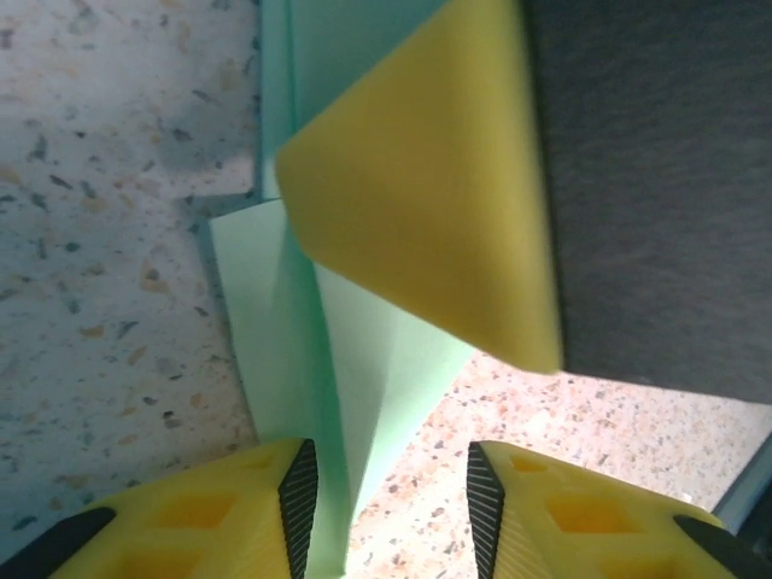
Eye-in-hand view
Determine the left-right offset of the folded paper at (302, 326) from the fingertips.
18 millimetres to the left

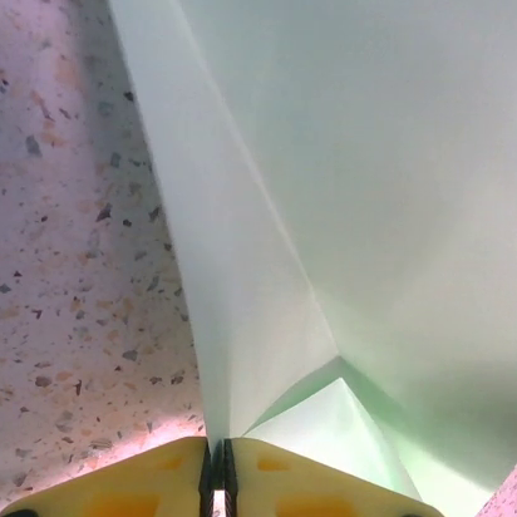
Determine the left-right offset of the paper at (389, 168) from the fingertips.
38 millimetres to the right

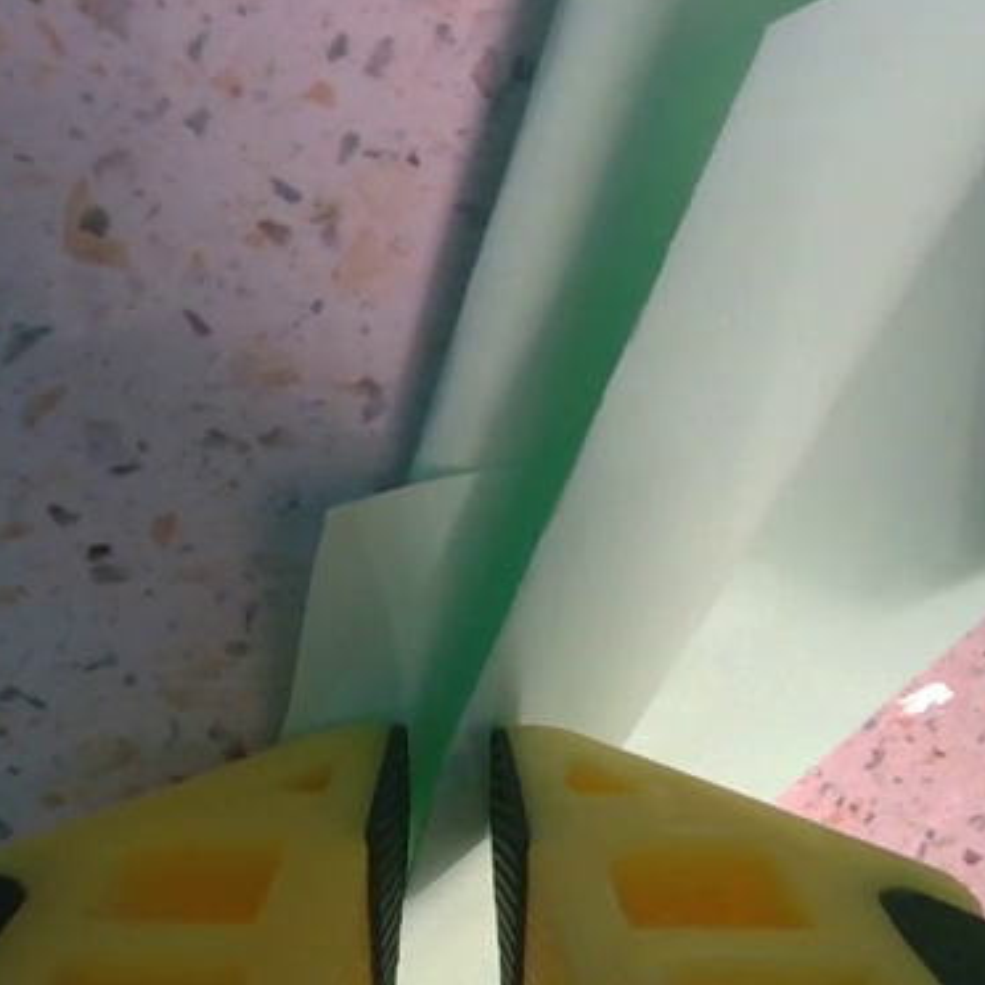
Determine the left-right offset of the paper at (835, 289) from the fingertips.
37 millimetres to the right

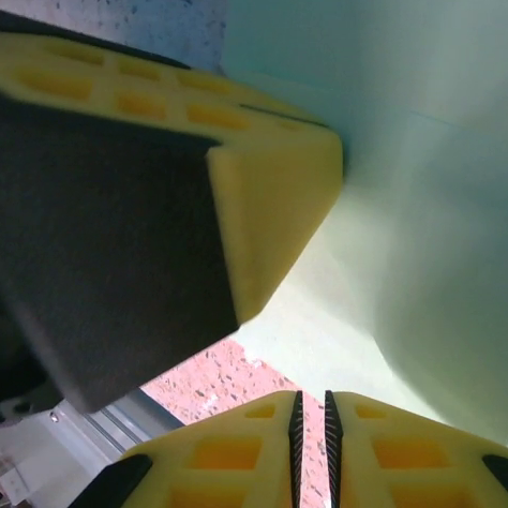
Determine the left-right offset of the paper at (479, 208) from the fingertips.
31 millimetres to the right

